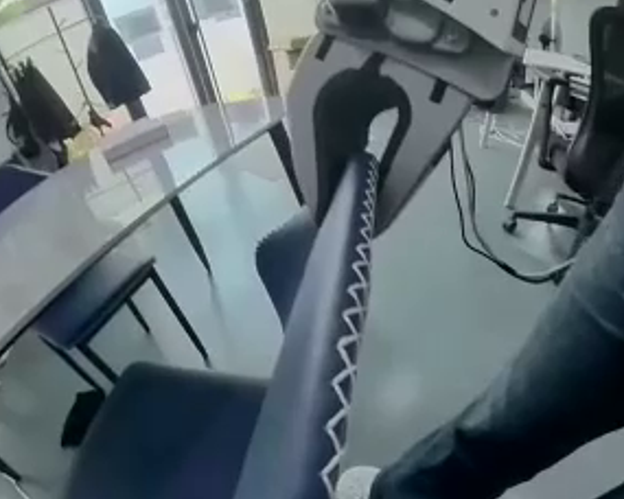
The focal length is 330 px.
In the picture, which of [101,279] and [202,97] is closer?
[101,279]

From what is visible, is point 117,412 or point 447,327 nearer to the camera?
point 117,412

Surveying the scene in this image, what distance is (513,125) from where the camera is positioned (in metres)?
2.950

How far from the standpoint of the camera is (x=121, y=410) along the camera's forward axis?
0.513 meters

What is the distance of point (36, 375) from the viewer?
1.157 m

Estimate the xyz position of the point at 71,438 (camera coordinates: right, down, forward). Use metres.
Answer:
(-0.879, 0.634, 0.859)

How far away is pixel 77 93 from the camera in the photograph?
2.788 metres

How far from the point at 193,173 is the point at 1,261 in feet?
1.228

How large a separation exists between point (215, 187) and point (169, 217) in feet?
1.475

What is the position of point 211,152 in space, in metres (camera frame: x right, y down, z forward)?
(-0.175, -0.183, 0.608)

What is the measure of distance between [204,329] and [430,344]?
88.5 centimetres

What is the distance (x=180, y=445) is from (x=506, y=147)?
3023 millimetres

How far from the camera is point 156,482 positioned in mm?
404

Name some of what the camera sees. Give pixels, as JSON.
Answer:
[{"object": "stitched backrest", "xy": [305, 397]}]

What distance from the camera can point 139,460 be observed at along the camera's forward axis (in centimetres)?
43.3

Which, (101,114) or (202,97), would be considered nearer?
(101,114)

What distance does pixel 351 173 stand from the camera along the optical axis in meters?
0.196

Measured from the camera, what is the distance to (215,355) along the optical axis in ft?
3.859
